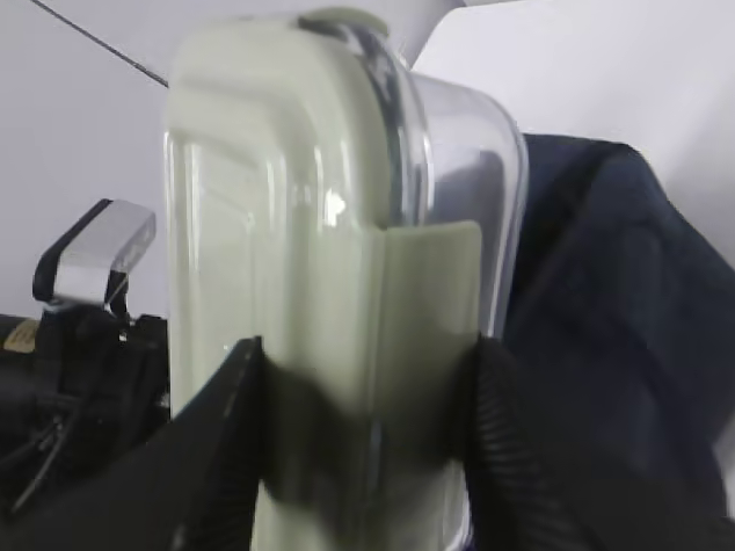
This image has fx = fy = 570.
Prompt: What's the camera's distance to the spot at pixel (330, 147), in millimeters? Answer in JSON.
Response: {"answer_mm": 93}

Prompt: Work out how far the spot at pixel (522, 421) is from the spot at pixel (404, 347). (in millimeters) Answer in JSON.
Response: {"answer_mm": 22}

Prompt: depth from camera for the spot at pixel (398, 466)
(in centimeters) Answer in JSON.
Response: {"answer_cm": 10.2}

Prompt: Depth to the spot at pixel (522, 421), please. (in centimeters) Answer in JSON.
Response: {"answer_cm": 8.4}

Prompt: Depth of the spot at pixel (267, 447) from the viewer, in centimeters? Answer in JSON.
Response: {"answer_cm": 10.3}

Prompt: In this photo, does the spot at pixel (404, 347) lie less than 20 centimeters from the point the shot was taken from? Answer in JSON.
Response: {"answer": true}

